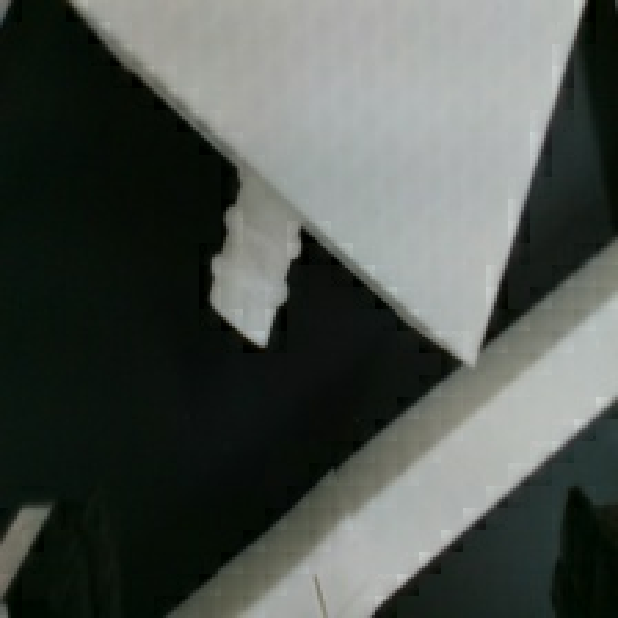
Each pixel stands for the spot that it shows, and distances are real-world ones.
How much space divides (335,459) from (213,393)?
50mm

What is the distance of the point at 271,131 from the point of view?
10.8 cm

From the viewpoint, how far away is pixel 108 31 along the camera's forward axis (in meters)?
0.103

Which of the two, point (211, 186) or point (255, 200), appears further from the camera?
point (211, 186)

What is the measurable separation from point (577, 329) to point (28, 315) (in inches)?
7.58

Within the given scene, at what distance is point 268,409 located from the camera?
16.8cm

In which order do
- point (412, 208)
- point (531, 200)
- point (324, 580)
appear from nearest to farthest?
1. point (412, 208)
2. point (324, 580)
3. point (531, 200)

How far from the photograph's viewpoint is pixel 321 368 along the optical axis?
0.170 m

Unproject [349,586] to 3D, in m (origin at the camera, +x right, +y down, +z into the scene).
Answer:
(0.012, 0.053, 0.145)

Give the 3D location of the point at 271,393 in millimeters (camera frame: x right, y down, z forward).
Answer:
(-16, 19, 168)

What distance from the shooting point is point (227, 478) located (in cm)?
16.7

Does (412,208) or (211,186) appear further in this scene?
(211,186)

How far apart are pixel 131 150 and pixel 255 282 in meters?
0.063

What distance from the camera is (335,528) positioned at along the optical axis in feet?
0.473

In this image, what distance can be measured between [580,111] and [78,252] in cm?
19.9

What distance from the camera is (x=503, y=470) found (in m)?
0.150

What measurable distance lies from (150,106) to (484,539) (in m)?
0.163

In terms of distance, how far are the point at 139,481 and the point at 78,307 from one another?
1.65 inches

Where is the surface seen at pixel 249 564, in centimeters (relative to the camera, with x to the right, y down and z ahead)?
(-2.3, 5.4, 16.0)

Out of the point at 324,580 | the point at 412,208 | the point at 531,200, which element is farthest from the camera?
the point at 531,200

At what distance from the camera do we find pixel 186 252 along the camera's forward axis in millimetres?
162

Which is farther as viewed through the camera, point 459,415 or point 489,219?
point 459,415

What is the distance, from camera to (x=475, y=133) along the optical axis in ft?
0.377
